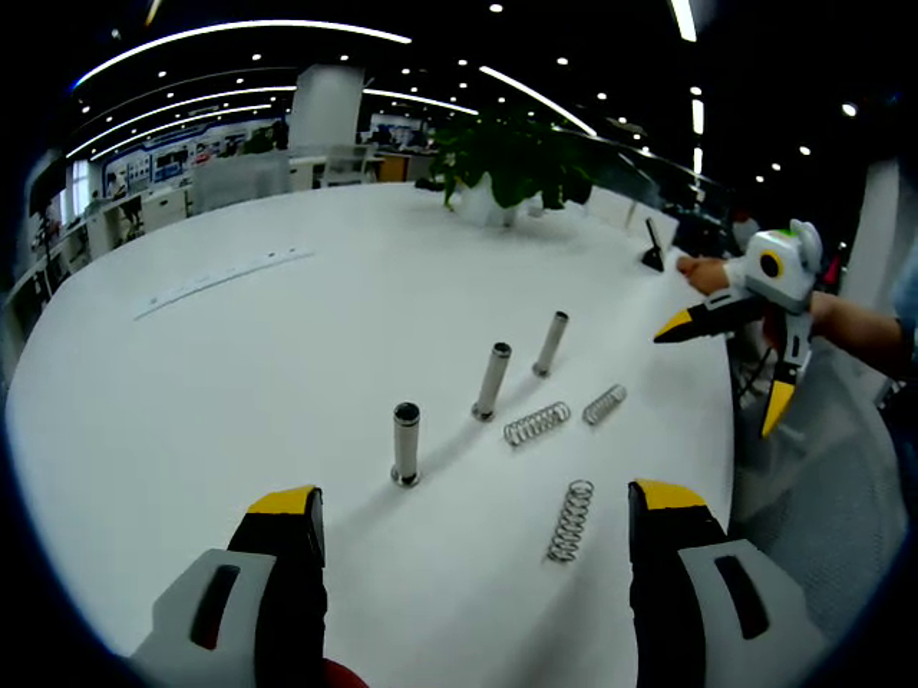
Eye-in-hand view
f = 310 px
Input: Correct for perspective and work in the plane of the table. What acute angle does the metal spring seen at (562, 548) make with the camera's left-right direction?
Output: Around 64°.
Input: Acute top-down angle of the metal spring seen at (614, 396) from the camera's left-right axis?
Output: Around 35°.
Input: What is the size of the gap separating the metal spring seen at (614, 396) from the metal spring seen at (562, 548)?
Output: Around 5.2 centimetres.
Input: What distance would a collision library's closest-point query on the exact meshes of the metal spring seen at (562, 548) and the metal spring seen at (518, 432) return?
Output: Around 4.3 centimetres.
